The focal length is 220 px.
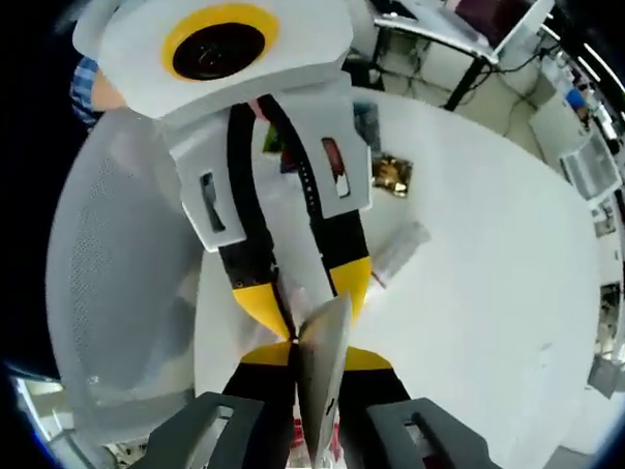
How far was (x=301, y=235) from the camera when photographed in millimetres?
246

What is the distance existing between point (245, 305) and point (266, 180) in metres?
0.19

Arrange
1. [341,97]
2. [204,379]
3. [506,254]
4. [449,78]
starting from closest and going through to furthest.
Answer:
[341,97] → [204,379] → [506,254] → [449,78]

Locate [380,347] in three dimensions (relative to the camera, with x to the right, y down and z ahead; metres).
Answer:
(0.075, 0.125, 0.212)

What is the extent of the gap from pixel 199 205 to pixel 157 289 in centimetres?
19.9

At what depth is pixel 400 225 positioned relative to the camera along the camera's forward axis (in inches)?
9.83

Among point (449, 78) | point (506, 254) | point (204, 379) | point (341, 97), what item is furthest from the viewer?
point (449, 78)

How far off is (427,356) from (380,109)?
1.200ft

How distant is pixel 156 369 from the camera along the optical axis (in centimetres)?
18.2

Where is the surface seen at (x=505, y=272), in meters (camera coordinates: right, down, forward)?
(0.293, 0.054, 0.234)

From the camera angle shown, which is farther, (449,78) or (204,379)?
(449,78)

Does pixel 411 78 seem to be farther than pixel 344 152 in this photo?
Yes

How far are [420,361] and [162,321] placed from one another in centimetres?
32.0

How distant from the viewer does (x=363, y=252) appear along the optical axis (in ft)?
0.32

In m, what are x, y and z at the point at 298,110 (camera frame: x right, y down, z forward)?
(-0.006, -0.050, 0.078)

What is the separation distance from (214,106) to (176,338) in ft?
0.88

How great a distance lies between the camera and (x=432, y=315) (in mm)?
221

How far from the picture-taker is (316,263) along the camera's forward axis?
0.24 metres

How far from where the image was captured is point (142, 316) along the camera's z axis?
18.4 cm

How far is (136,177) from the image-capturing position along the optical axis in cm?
18.3

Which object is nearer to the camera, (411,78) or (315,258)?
(315,258)

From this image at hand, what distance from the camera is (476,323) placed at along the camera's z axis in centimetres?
21.6

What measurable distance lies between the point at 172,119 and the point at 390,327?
256 mm
